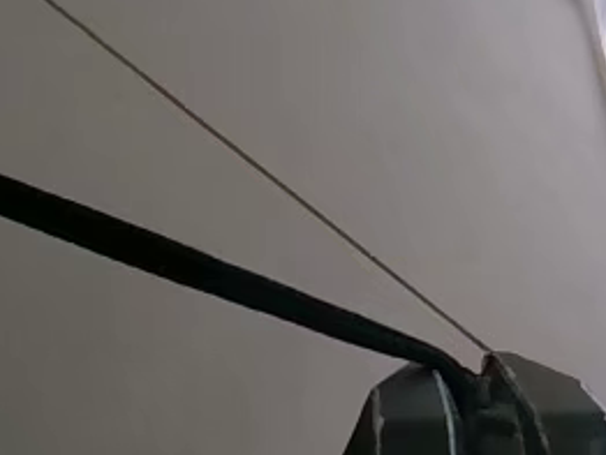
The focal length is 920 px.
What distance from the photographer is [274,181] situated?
0.236 metres

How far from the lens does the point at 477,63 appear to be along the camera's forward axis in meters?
0.329

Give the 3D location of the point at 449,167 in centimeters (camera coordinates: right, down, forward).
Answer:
(4.6, -1.8, 28.0)

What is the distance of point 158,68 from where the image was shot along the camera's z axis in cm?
23.9

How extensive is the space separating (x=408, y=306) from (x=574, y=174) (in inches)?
4.59

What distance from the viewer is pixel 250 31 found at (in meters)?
0.268

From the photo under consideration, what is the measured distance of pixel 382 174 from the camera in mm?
262

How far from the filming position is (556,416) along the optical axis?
0.073 meters

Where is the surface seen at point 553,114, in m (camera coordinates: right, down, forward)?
(0.094, -0.042, 0.336)

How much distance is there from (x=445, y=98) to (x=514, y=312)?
84mm

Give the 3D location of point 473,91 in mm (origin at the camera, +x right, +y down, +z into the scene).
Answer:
(59, -47, 316)

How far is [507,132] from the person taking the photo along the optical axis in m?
0.312

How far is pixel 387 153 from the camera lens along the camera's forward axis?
26.8 cm

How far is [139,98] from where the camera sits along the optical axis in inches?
8.99

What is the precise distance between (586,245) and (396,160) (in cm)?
7.6

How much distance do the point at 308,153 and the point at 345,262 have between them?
3.5 cm
